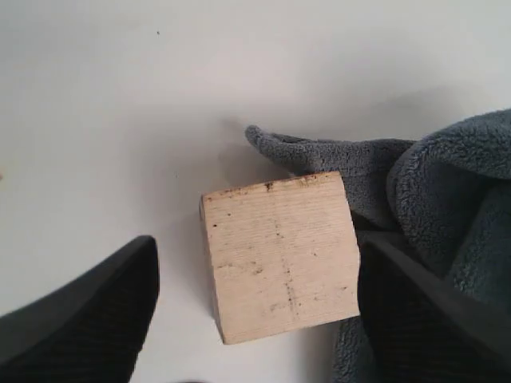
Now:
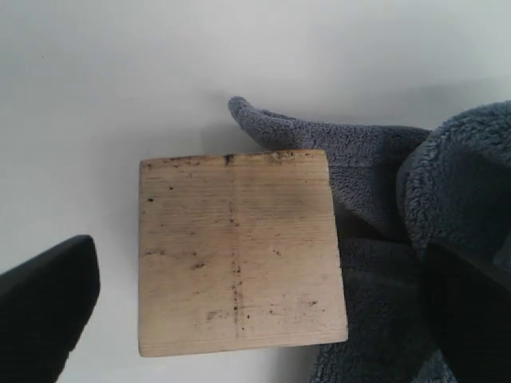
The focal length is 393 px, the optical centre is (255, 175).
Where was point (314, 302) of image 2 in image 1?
[345, 287]
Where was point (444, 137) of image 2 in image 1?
[424, 152]
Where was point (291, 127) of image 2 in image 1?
[304, 150]
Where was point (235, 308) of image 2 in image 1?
[290, 299]
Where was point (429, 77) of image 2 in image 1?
[398, 90]
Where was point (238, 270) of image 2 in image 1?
[288, 271]
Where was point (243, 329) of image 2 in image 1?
[297, 313]
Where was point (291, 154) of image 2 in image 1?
[314, 177]
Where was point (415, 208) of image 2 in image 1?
[405, 206]
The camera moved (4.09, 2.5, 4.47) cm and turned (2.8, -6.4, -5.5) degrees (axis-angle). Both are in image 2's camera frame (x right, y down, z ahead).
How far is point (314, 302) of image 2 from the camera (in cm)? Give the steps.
Match in image 1: (345, 287)
Lens distortion: small
Corrected for the turn = (345, 287) rotated by (-2.8, 6.4, 5.5) degrees = (382, 323)
Disparity in x = 382 - 314 = 68 px
Pixels from centre = 382 - 255 = 127 px
Depth = (focal length * move right - pixels from centre * move ahead) / disparity = (393 * 4.09 - 127 * 4.47) / 68 = (1607.37 - 567.69) / 68 = 1039.68 / 68 = 15.3 cm
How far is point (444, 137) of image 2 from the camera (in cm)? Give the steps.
Match in image 1: (424, 152)
Lens distortion: small
Corrected for the turn = (424, 152) rotated by (-2.8, 6.4, 5.5) degrees = (479, 190)
Disparity in y = 190 - 137 = 53 px
Pixels from centre = 190 - 175 = 15 px
Depth = (focal length * move down - pixels from centre * move ahead) / disparity = (393 * 2.5 - 15 * 4.47) / 53 = (982.5 - 67.05) / 53 = 915.45 / 53 = 17.3 cm
